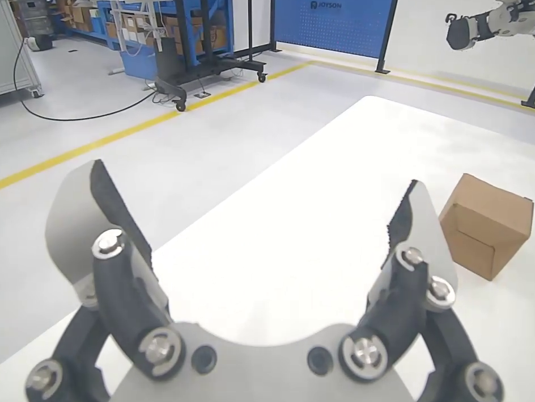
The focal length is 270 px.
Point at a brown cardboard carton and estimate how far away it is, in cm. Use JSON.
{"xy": [486, 223], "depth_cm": 29.7}
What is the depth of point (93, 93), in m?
2.442
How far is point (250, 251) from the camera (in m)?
0.335
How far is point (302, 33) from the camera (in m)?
3.494
